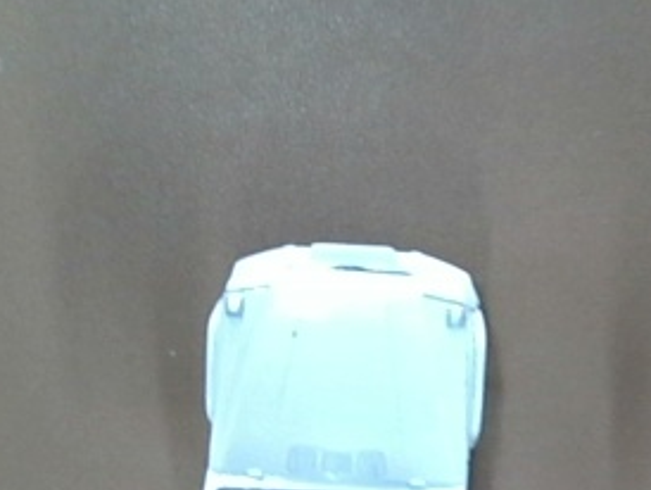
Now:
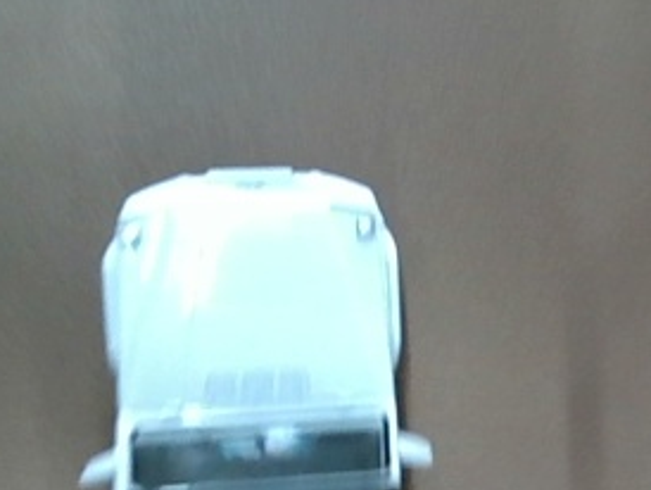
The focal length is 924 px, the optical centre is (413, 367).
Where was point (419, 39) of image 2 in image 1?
out of view
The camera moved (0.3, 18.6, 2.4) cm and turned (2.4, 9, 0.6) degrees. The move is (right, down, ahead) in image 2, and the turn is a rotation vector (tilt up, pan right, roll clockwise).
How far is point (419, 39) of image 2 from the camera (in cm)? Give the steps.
In image 1: out of view, so can't triangulate
Depth ≈ 18.8 cm
